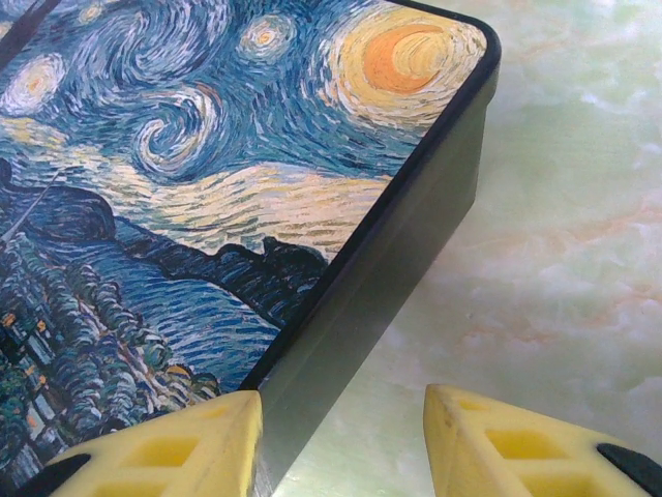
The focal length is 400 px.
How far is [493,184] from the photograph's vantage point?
0.608 feet

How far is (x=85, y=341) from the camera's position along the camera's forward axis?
0.107 meters

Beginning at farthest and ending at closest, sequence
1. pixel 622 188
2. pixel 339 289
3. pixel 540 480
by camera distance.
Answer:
1. pixel 622 188
2. pixel 339 289
3. pixel 540 480

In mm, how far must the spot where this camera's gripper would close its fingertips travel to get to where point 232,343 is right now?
30

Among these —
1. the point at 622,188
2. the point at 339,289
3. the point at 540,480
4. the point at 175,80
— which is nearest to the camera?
the point at 540,480

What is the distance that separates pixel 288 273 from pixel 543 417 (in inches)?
2.45

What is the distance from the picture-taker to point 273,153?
0.115 meters

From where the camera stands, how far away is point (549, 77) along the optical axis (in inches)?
7.82

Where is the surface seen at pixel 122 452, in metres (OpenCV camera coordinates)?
(-0.035, 0.033, 0.065)

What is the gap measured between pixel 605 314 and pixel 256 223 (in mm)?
137

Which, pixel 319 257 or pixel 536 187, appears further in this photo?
pixel 536 187

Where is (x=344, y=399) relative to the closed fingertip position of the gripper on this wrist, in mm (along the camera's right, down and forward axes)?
(3, 26, 74)

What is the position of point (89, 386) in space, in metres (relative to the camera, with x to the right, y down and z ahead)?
(-0.062, 0.035, 0.102)

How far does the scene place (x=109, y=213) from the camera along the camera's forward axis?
123 mm

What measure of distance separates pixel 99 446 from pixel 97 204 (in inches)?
3.27

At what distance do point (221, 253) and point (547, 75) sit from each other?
0.186 m

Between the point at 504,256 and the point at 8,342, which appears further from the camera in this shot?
the point at 504,256

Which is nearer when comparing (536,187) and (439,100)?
(439,100)

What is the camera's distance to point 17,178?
14.2cm

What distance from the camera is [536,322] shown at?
0.159 metres

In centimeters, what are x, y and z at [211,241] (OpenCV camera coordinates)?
(-3.3, -0.2, 11.0)

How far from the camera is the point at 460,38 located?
0.367 ft

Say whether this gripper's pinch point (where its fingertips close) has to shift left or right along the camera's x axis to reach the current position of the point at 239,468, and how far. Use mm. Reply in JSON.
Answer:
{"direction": "left", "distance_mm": 20}

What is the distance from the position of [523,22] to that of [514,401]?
19.4 centimetres

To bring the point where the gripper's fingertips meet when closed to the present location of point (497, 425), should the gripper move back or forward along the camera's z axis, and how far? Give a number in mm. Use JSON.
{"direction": "back", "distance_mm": 22}

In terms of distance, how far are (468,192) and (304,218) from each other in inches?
3.34

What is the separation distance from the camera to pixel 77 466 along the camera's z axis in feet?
0.201
